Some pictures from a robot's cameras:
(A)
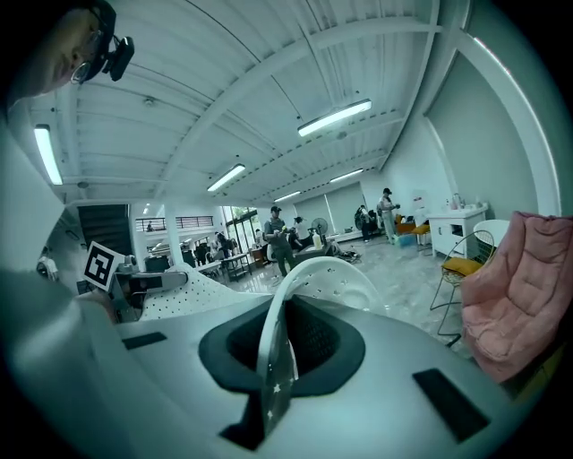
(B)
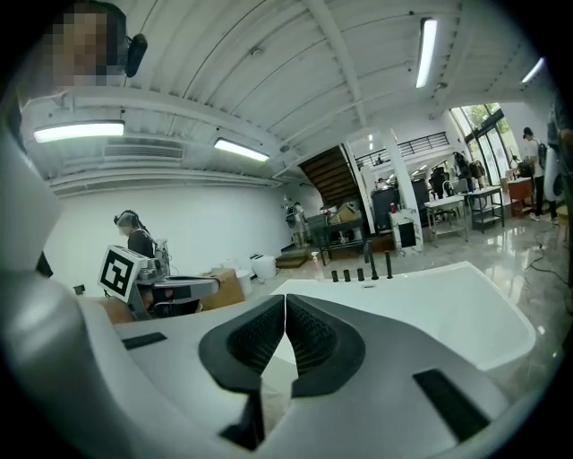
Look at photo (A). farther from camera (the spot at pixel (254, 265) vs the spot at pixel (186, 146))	The spot at pixel (254, 265)
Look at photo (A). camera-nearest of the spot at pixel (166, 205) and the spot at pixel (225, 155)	The spot at pixel (225, 155)
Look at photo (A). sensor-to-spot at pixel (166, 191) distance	2.9 m
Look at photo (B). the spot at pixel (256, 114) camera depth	1.8 m
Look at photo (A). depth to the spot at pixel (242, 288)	3.4 m
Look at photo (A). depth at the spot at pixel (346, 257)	3.4 m
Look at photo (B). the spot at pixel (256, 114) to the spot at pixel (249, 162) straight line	1.6 m
